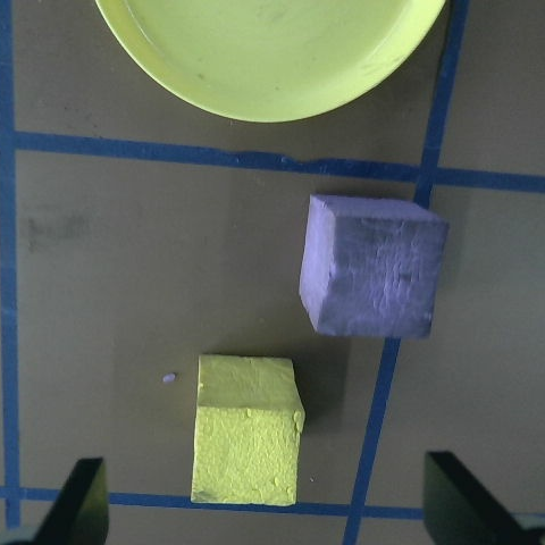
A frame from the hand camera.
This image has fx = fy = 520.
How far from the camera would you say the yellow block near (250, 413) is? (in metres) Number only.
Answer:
0.278
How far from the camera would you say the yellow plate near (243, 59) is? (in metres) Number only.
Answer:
0.279
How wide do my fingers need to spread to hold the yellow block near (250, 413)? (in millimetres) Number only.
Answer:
56
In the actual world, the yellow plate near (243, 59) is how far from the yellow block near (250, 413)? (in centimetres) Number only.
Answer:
18.8
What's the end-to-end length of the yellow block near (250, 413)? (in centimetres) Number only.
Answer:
8.3
